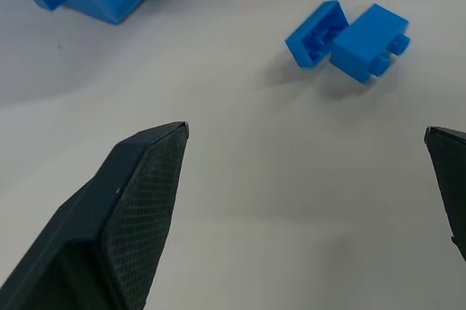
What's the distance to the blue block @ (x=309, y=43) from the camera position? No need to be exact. 6in.
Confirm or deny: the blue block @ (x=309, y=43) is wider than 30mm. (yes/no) No.
